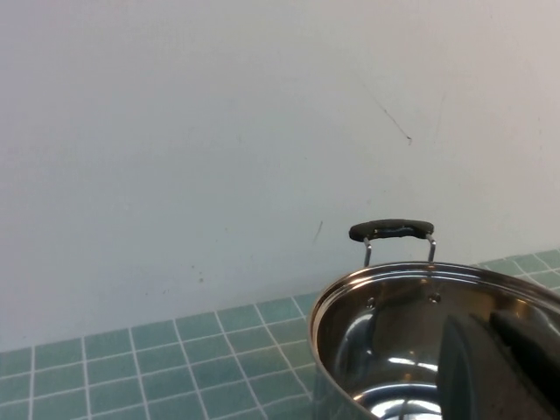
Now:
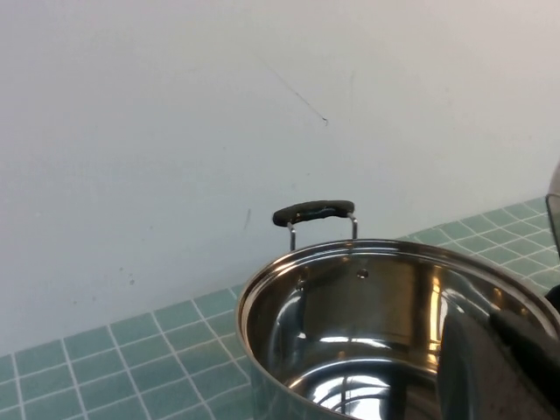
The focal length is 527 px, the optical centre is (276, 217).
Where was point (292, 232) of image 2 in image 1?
[368, 248]
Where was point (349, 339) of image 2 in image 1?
[416, 363]
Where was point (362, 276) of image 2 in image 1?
[434, 301]
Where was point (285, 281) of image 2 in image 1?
[358, 295]
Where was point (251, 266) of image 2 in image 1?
[316, 278]
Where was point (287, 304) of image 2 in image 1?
[358, 319]
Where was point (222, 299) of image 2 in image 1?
[285, 308]
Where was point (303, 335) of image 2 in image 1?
[370, 352]
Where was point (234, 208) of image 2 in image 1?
[306, 218]
